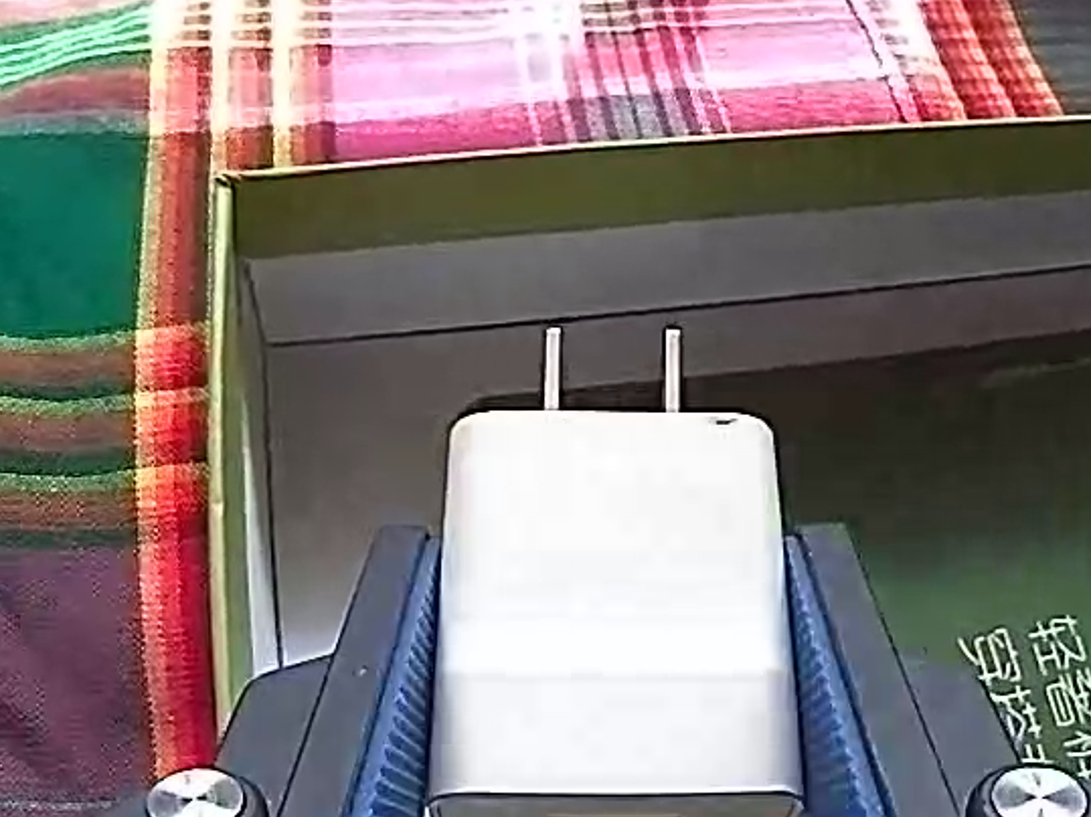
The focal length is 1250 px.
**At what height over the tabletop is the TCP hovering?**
2 centimetres

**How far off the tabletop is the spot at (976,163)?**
3 centimetres

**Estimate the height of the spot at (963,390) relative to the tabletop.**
0 centimetres

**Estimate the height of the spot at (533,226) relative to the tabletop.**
2 centimetres

